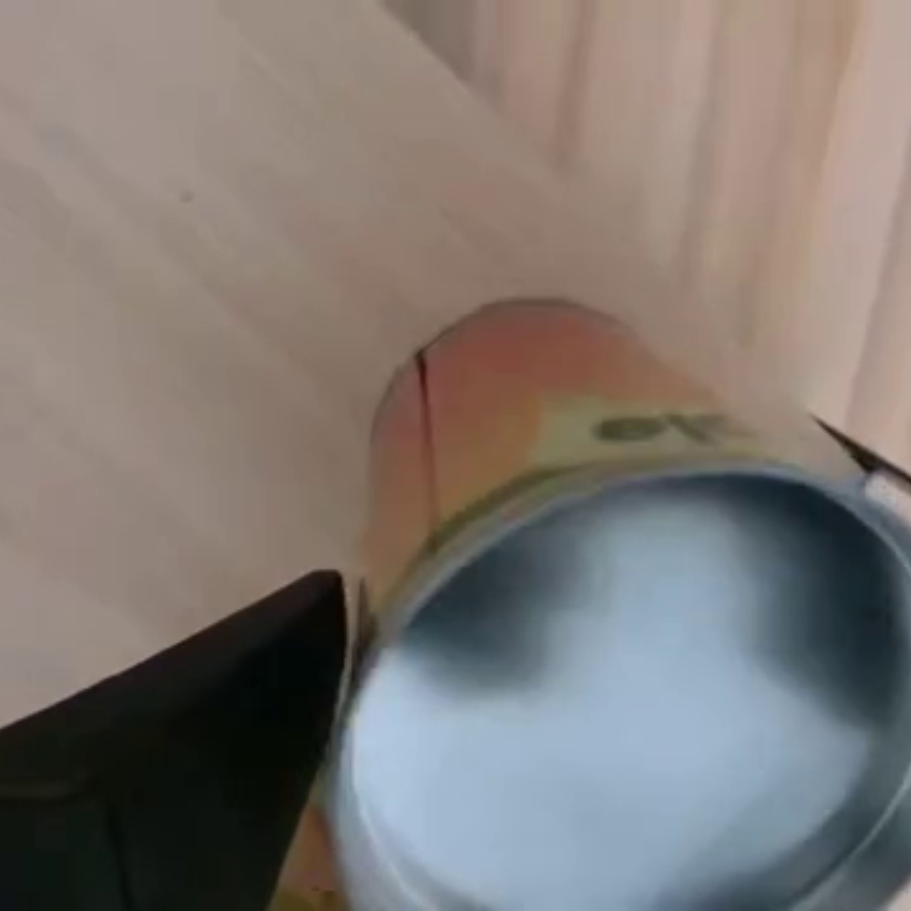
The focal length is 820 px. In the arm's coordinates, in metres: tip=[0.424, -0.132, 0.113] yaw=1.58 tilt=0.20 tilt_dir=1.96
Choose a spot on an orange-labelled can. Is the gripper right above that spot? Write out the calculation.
Orange-labelled can: at (638, 636)
Going straight down, the gripper lands at: (635, 600)
Gap right in the image: about -0.004 m
Gap up in the image: about 0.003 m
Image right, in the arm's axes = (cos(yaw), sin(yaw)) = (cos(1.58), sin(1.58)) = (-0.009, 1.000)
Image up, in the arm's axes = (-sin(yaw), cos(yaw)) = (-1.000, -0.009)
Move = gap right * image right + gap up * image up = -0.004 * (-0.009, 1.000) + 0.003 * (-1.000, -0.009) = (-0.003, -0.004) m
New position = tip + move = (0.424, -0.132) + (-0.003, -0.004) = (0.421, -0.136) m
Length of the move = sqrt((-0.003)^2 + (-0.004)^2) = 0.005 m
Lined up (within 0.02 m)? 0.005 < 0.02, so yes
